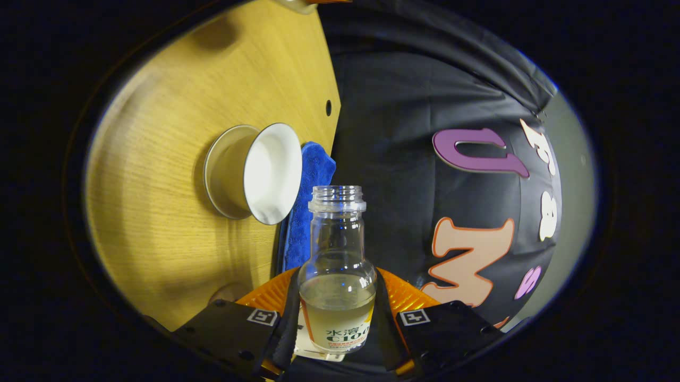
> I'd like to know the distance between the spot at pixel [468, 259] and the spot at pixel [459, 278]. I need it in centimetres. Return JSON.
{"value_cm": 6.9}
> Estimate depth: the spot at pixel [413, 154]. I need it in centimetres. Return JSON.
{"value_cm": 47.3}
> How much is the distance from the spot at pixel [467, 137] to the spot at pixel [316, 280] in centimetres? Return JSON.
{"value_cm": 58.2}
